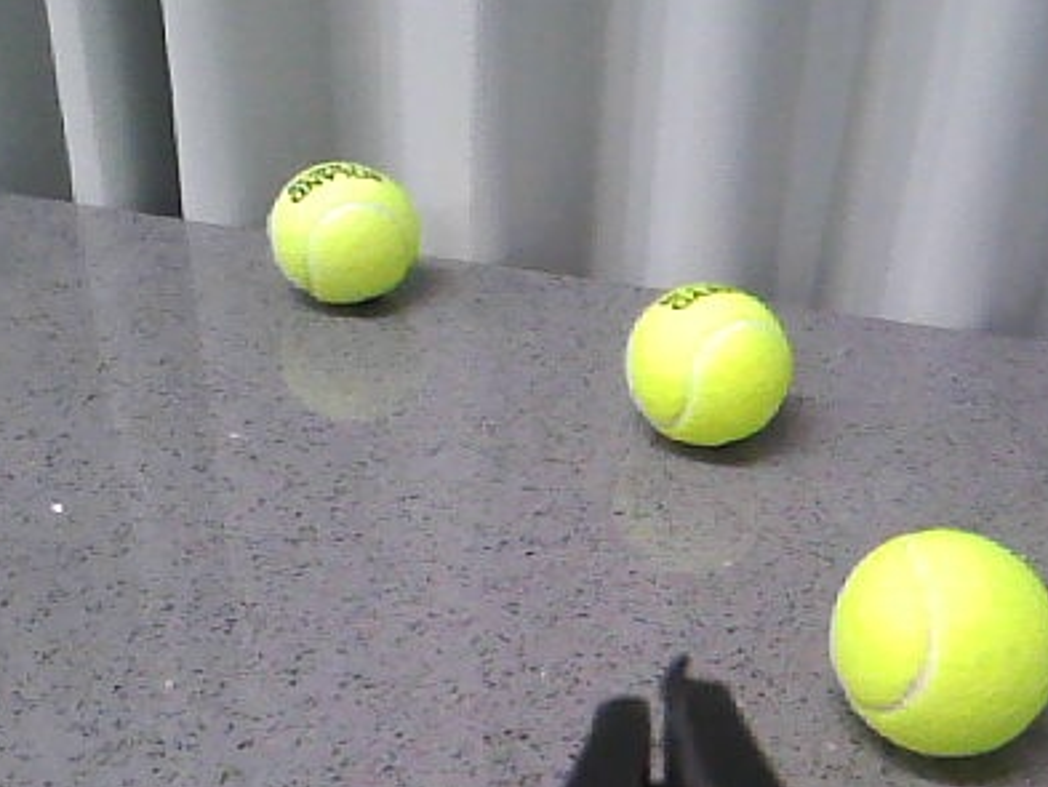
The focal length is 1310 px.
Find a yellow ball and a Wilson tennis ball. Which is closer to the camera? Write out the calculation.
Yellow ball: at (945, 633), depth ≈ 36.9 cm
Wilson tennis ball: at (340, 225), depth ≈ 59.8 cm
Comparison: 36.9 < 59.8
Closer: yellow ball
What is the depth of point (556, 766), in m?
0.385
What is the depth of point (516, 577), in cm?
46.1
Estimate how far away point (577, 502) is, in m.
0.505
